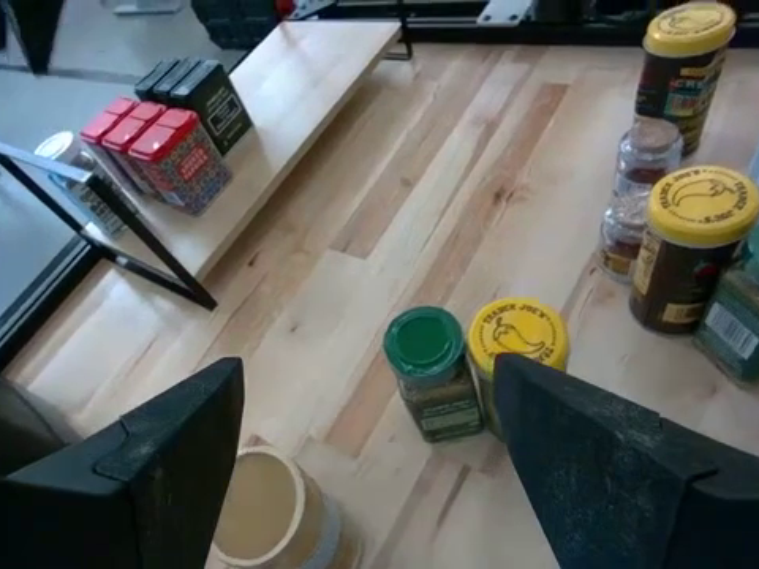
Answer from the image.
distance from fingertips to the yellow-lidded jar near [707, 198]? [metres]
My estimate: 0.261m.
teleop check: sideways distance from claw to the green-lidded jar near [426, 345]? [metres]
It's 0.050m right.
Quick check: fingertips to the green-lidded jar near [426, 345], along the approach axis, how far? [metres]
That'd be 0.155m.
